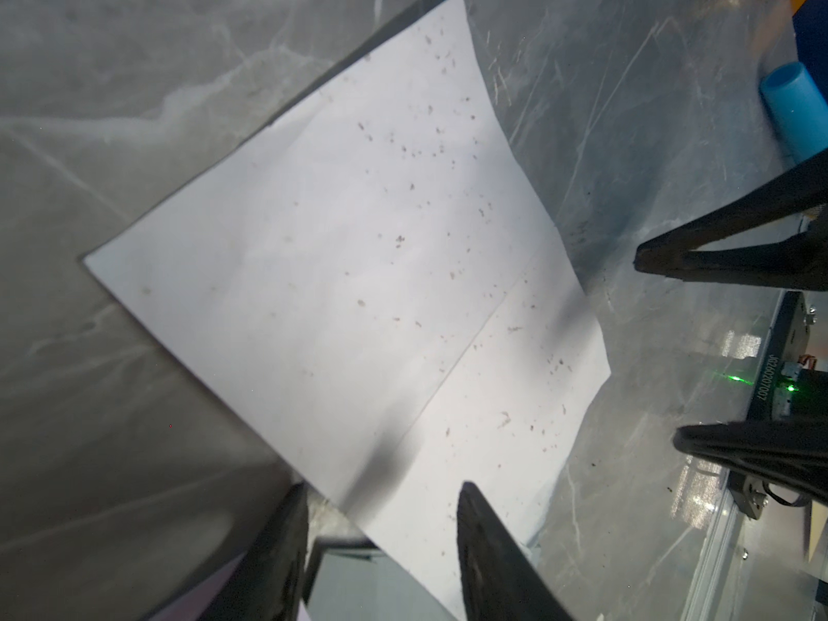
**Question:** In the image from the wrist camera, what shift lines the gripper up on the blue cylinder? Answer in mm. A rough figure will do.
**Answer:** right 293 millimeters, up 107 millimeters

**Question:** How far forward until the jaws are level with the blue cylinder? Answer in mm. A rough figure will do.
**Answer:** 226 millimeters

